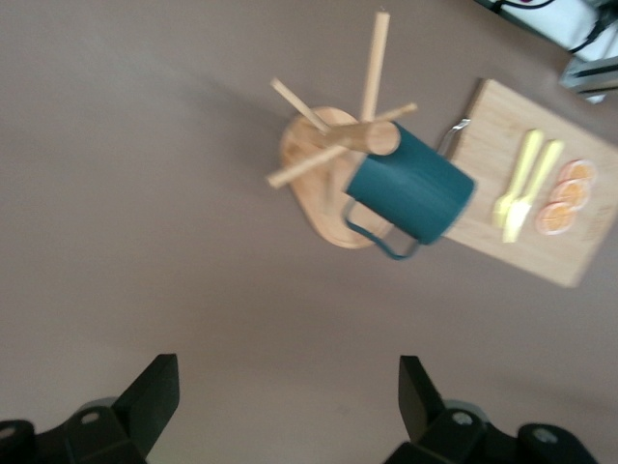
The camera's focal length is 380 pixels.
[request] Gripper-frame vertical error to the teal cup?
[A] up: 8.9 cm
[B] down: 8.9 cm
[reply] [A]
[request] Looking down from my wrist, is the teal cup off to my left?
[A] No
[B] Yes
[reply] [A]
[request] how far ahead of the gripper tips is the teal cup along its axis
[A] 1.8 cm
[B] 16.3 cm
[C] 7.8 cm
[D] 3.7 cm
[reply] [B]
